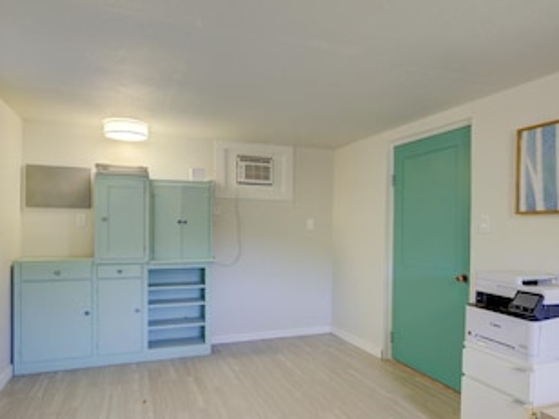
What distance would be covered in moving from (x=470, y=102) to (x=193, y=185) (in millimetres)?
2523

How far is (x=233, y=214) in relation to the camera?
15.5ft

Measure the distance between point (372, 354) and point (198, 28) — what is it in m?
3.27

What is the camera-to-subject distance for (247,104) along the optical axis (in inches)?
132

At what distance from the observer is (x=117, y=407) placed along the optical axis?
288 cm

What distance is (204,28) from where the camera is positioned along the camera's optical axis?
2161 millimetres

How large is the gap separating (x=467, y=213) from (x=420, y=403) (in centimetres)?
143

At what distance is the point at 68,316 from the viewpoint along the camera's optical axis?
3681mm

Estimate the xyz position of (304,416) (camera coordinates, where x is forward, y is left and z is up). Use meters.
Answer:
(2.70, -0.17, -1.38)

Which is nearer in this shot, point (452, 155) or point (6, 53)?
point (6, 53)

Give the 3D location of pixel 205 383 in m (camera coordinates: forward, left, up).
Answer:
(3.33, 0.58, -1.41)

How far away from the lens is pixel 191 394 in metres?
3.10

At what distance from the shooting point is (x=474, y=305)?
231 cm

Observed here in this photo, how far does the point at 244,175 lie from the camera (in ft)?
15.6

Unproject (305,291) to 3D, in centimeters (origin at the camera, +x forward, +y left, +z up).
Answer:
(495, -32, -98)

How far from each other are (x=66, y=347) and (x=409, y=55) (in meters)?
3.46

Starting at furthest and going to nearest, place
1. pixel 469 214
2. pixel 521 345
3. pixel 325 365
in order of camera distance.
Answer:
1. pixel 325 365
2. pixel 469 214
3. pixel 521 345

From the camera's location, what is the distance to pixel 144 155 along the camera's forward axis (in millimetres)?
4444

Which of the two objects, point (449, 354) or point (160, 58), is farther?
point (449, 354)

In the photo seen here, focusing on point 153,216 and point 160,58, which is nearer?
point 160,58

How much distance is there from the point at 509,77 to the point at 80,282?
11.7 feet

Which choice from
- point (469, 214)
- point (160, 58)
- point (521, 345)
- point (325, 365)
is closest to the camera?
point (521, 345)

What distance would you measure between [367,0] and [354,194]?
292 centimetres
